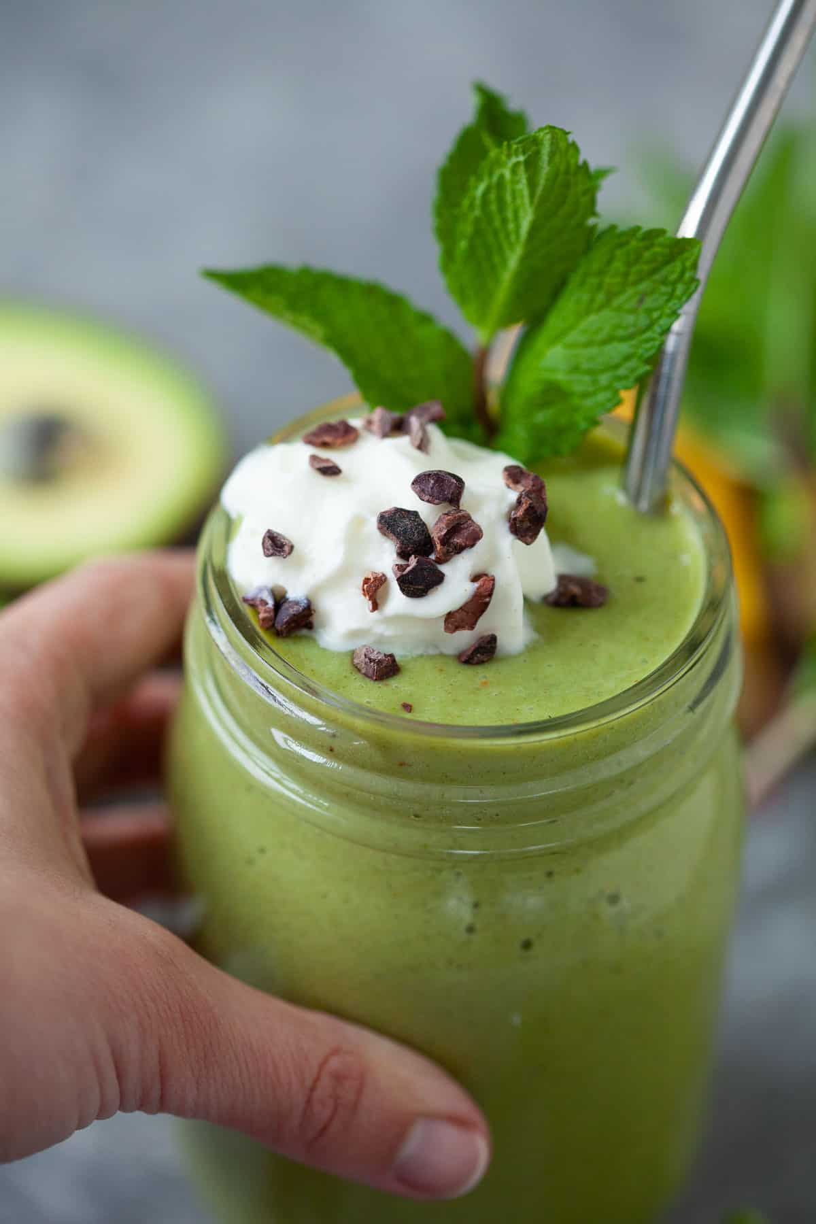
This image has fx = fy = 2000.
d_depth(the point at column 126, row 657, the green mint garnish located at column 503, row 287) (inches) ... 2.1
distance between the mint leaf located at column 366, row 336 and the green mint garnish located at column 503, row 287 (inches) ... 0.9
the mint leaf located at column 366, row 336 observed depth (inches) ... 11.7
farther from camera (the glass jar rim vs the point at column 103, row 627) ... point at column 103, row 627
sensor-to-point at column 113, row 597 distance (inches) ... 13.6
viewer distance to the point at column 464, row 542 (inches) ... 10.6
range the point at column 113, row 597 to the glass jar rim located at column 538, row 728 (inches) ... 4.3
